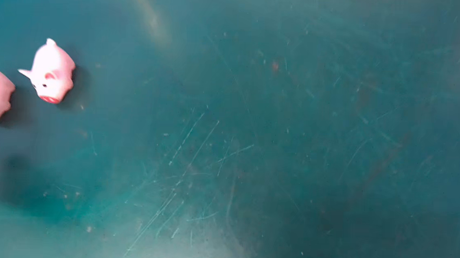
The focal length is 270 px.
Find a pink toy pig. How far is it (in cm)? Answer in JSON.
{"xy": [50, 72], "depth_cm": 23.8}
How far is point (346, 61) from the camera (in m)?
0.20
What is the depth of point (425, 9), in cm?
19.6
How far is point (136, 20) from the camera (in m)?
0.26
